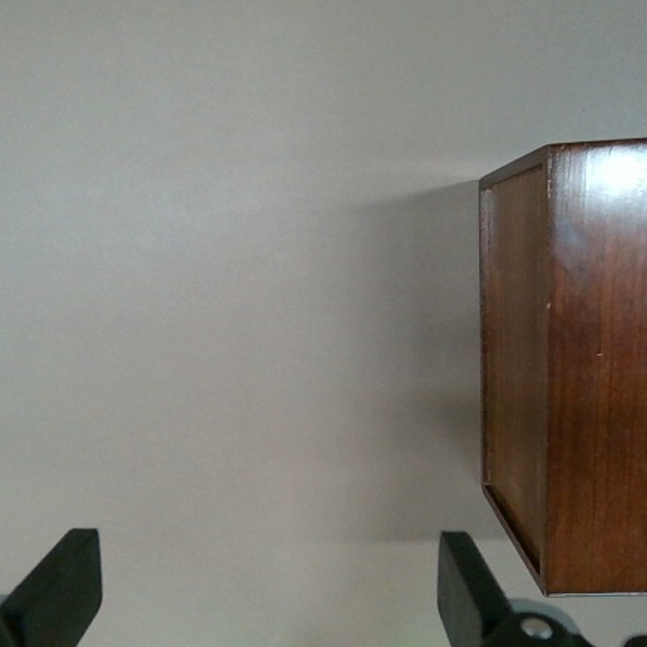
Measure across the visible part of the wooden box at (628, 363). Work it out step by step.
Physical span ≈ 33.8 cm
Opposite edges: (628, 140), (628, 591)
Span in the image = 591 − 140 = 451 px
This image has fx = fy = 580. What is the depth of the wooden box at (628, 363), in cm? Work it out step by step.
Distance = focal length × physical span ÷ span in the image = 580 × 33.8 ÷ 451 = 43.5 cm
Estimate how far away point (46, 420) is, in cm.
68.2
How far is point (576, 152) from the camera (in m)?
0.399
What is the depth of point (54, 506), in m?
0.699
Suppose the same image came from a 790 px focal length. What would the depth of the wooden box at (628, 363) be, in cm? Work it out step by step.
Distance = focal length × physical span ÷ span in the image = 790 × 33.8 ÷ 451 = 59.2 cm
